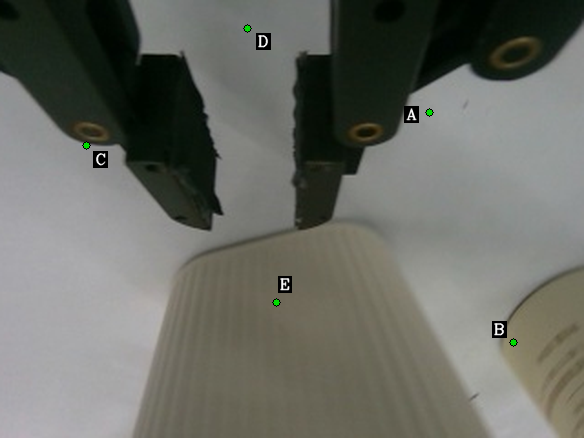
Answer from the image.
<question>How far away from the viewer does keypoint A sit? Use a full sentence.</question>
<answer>The distance from the camera to keypoint A comes out to 14.6 cm.</answer>
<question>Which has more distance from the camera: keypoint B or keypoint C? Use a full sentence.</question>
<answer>Seen from the camera, of keypoint C and keypoint B the further one is keypoint B.</answer>
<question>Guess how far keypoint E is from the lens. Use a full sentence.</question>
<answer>The distance from the camera to keypoint E is 13.3 cm.</answer>
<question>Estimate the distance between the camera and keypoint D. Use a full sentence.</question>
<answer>Keypoint D is at a depth of 12.6 cm.</answer>
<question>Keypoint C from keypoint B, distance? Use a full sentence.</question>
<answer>Keypoint C and keypoint B are 20.9 cm apart.</answer>
